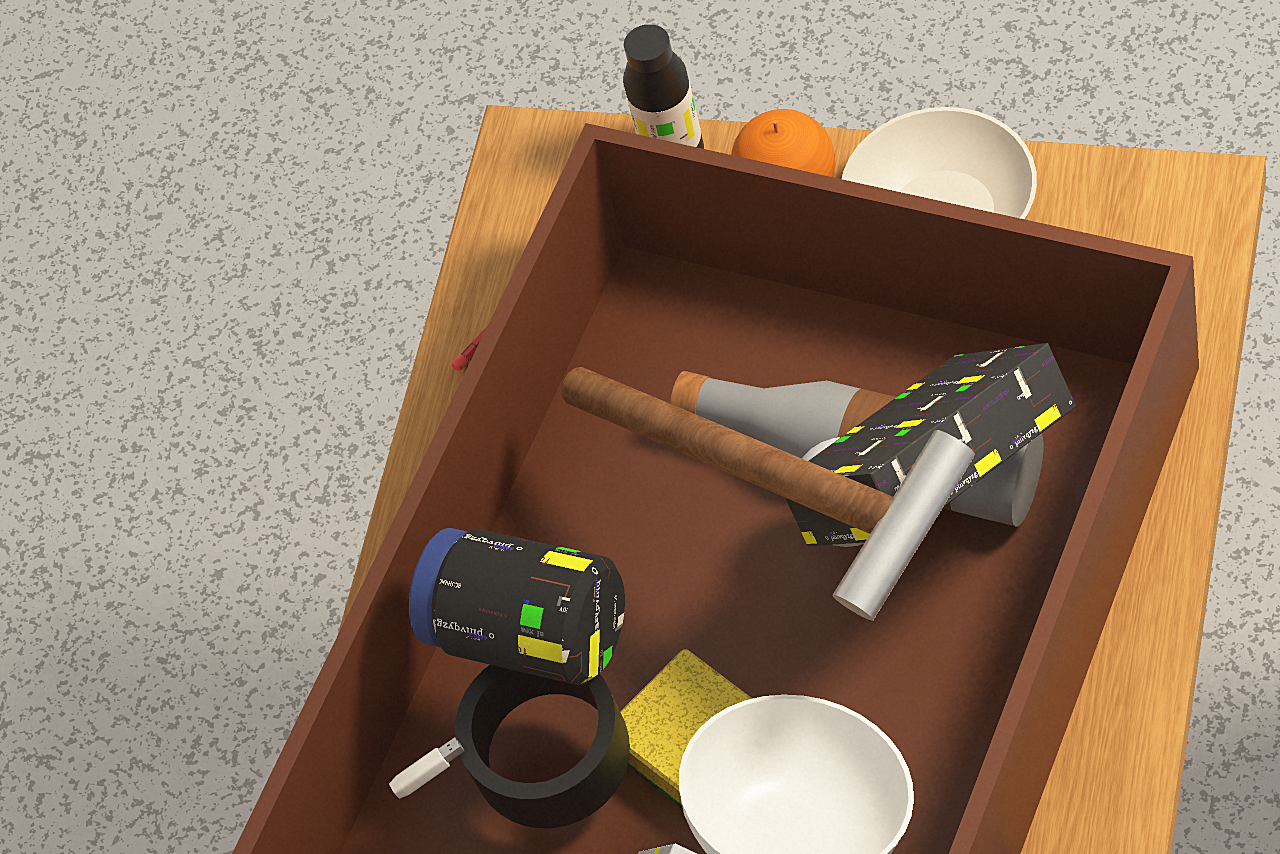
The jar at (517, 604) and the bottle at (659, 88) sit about 0.43 m from each other.
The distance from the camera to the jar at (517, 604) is 2.10 m.
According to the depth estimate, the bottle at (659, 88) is 2.38 m from the camera.
